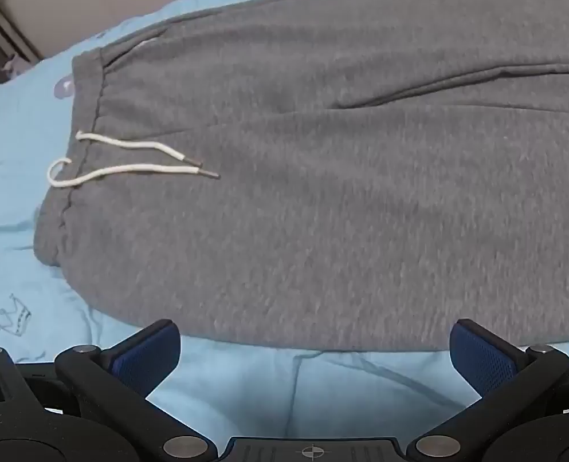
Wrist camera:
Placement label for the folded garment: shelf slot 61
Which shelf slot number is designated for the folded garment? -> Slot 61
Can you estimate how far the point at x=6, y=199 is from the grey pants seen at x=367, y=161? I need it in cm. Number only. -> 49.0
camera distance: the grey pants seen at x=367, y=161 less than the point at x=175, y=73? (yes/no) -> Yes
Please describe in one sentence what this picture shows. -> A pair of grey drawstring pants lies on a light blue fabric surface, with the dark jaws of a gripper visible along the bottom edge.
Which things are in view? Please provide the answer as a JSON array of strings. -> ["grey pants", "white drawstring", "light blue fabric", "black gripper with blue pads"]
